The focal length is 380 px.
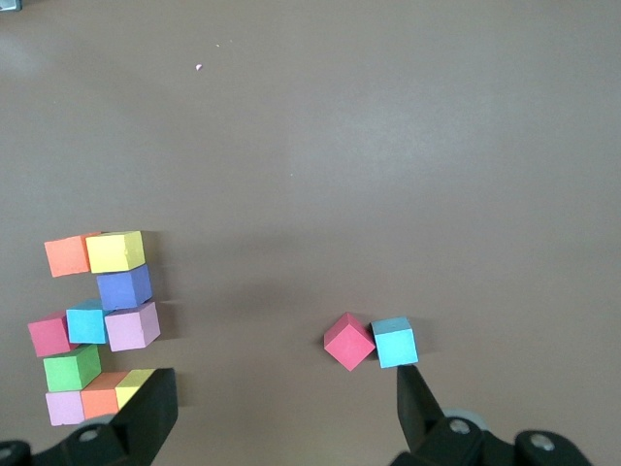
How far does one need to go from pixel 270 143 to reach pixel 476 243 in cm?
38.5

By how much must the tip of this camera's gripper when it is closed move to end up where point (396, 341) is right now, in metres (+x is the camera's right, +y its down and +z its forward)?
(0.145, 0.112, 0.440)

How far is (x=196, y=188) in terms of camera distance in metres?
0.637

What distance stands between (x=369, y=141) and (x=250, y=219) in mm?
237

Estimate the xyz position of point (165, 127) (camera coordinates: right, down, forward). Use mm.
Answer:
(-246, -179, 625)

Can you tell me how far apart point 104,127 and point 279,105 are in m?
0.300

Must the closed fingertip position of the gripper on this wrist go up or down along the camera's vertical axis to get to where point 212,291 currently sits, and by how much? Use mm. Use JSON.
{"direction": "down", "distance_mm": 41}

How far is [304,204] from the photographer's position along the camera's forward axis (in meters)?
0.634

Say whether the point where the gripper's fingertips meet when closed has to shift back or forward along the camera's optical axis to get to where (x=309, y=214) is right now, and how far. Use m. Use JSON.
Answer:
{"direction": "forward", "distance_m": 0.471}

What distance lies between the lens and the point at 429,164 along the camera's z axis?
61.8 cm

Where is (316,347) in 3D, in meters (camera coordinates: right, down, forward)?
(0.007, 0.199, 0.665)

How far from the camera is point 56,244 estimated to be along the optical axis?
590 millimetres

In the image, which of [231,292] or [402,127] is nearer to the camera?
[402,127]

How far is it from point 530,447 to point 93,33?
0.763 m

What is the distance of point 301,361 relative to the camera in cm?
67.0

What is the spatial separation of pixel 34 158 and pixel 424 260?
691mm

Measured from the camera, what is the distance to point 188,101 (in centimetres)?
61.8

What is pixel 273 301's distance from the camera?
65.8 cm

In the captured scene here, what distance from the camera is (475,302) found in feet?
2.116

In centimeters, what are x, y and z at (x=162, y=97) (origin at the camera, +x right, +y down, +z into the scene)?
(-24.9, -22.7, 61.8)

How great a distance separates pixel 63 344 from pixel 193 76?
0.491 meters

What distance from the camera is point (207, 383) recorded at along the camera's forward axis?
0.683m

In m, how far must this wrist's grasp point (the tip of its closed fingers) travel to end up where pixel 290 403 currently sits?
0.575
